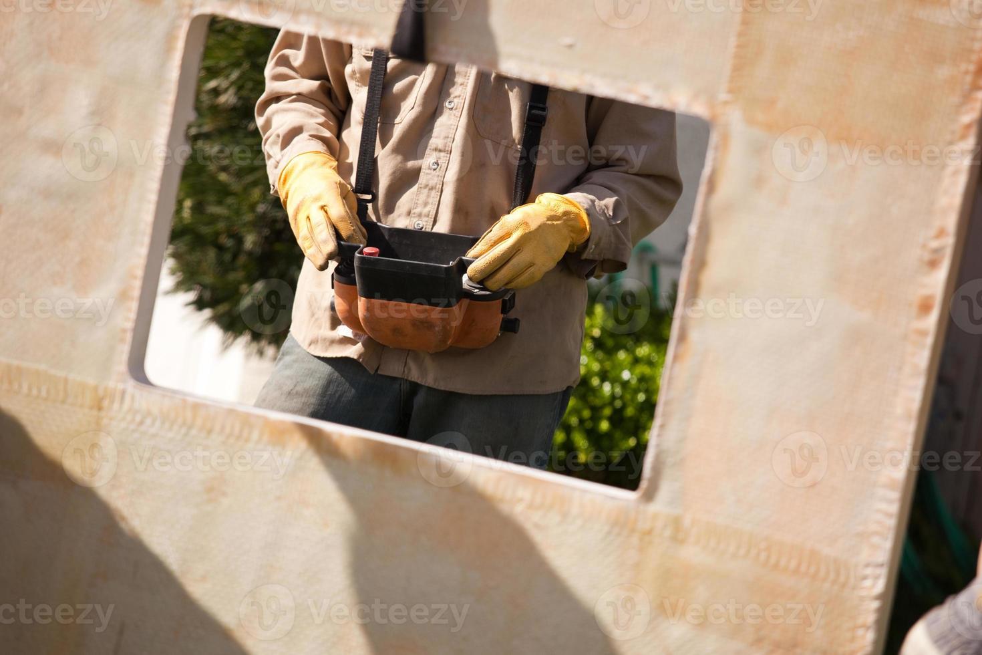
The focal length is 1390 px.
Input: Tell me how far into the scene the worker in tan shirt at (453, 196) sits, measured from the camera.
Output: 180.3 cm
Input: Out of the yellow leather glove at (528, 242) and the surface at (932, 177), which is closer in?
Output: the surface at (932, 177)
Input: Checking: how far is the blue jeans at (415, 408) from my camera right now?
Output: 182.8 cm
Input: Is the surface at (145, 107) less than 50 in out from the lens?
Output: no
